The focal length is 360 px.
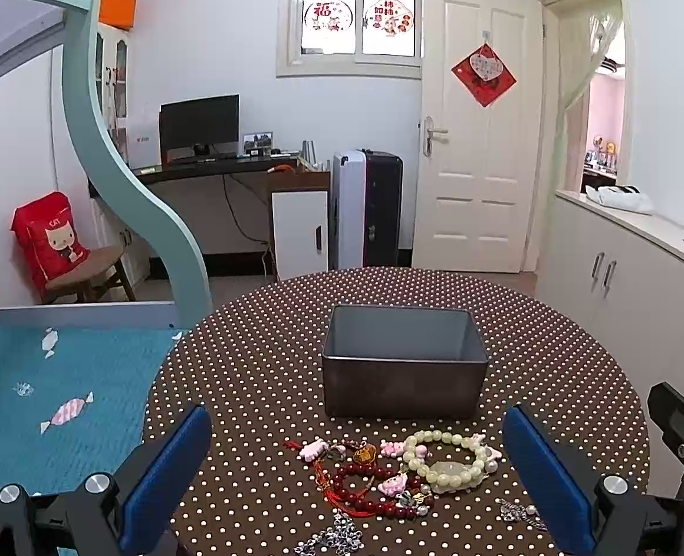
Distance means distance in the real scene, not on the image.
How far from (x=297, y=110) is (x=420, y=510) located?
7.303 ft

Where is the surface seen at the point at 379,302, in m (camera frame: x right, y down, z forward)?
(0.054, 0.035, 0.524)

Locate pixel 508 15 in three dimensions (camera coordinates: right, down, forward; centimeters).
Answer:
(103.1, -172.1, 169.1)

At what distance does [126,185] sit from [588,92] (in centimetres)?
280.6

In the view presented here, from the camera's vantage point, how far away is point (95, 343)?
2.795 feet

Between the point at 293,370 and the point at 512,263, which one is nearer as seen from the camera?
the point at 293,370

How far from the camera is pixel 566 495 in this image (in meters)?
0.061

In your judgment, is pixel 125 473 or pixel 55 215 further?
pixel 55 215

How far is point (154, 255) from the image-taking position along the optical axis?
241.1 centimetres

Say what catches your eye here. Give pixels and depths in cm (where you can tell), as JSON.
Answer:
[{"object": "teal rug", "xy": [22, 416]}, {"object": "silver chain", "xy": [334, 537]}, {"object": "dark red bead bracelet", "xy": [358, 484]}, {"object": "pale green bead bracelet", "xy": [443, 460]}, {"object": "empty dark grey box", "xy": [405, 360]}, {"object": "round polka-dot table", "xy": [535, 351], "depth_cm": 40.1}]

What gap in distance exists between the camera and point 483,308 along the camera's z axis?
50.4 cm

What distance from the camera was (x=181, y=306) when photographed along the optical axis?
898mm

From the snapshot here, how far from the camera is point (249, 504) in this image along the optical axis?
22.7cm

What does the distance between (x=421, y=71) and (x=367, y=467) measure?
7.691ft

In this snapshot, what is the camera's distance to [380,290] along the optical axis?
1.843ft

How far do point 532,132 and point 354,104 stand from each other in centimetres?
117.3

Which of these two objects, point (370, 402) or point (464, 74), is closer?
point (370, 402)

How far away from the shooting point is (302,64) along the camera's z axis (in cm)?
196.9
